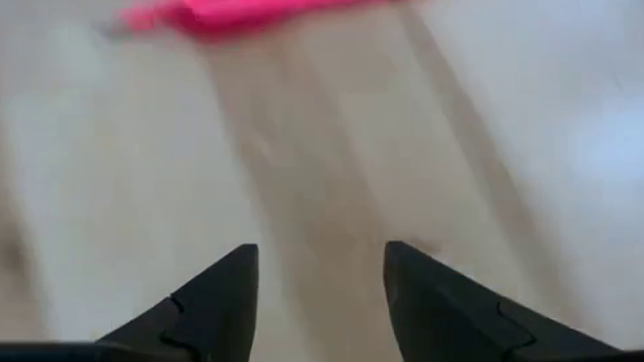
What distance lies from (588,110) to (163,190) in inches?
7.31

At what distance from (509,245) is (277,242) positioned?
93 millimetres

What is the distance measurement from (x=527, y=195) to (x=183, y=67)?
15.3 cm

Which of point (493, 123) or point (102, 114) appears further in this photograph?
point (493, 123)

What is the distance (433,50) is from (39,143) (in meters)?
0.17

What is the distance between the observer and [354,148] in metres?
0.18

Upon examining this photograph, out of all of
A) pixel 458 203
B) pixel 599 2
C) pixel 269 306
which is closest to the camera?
pixel 269 306

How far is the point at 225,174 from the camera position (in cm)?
17.1

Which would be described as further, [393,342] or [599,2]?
[599,2]

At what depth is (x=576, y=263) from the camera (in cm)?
18.1

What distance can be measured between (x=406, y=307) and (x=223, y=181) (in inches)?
3.94

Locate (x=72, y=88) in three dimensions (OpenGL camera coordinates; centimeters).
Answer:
(-10.4, 3.8, -17.2)

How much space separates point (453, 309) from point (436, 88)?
13.7 centimetres

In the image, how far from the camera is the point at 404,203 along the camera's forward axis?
0.583 ft

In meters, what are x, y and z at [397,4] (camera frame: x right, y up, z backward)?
(0.034, 0.080, -0.201)

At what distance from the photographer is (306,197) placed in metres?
0.17

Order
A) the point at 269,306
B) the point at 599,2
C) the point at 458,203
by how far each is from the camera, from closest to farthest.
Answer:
1. the point at 269,306
2. the point at 458,203
3. the point at 599,2

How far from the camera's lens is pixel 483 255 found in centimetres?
17.7

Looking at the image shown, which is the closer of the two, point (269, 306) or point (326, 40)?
point (269, 306)

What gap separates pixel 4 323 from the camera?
0.15m

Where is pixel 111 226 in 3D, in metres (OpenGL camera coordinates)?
(-0.081, -0.018, -0.160)

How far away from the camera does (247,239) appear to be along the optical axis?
0.544 feet

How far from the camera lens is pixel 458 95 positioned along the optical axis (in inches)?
7.61
